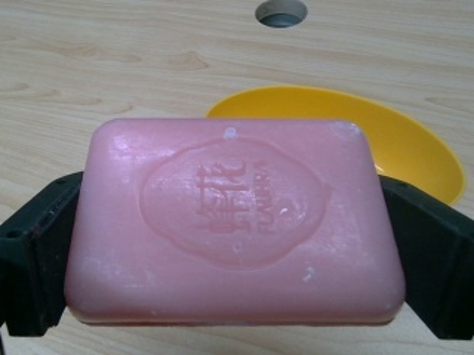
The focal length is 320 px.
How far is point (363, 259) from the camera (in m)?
0.067
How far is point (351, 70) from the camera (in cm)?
26.0
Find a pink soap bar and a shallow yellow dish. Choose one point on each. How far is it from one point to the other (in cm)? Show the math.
Pink soap bar: at (234, 222), depth: about 7.0 cm
Shallow yellow dish: at (397, 139), depth: about 17.1 cm
Difference across the image: about 10.2 cm
Depth difference = 17.1 - 7.0 = 10.1 cm
Distance = sqrt(difference across the image^2 + depth difference^2) = sqrt(10.2^2 + 10.1^2) = 14.4 cm
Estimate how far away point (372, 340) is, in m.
0.163
